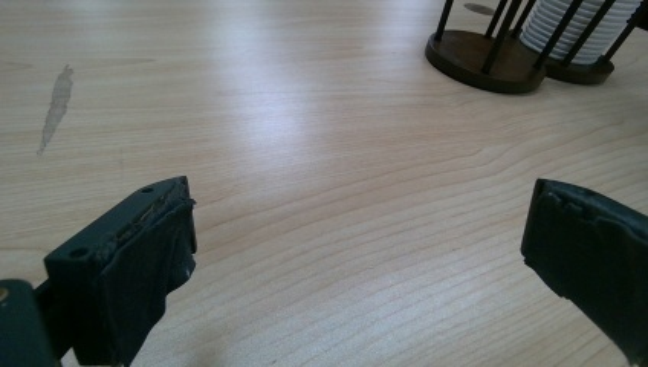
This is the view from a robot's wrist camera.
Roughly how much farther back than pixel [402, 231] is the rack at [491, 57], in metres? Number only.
0.108
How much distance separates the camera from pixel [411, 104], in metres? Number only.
0.242
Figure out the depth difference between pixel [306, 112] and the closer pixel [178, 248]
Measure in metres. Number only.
0.137
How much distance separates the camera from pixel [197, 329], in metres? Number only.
0.113
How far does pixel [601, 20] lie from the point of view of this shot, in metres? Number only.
0.288
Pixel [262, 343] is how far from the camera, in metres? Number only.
0.112
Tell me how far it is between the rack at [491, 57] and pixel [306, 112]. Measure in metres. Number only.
0.162
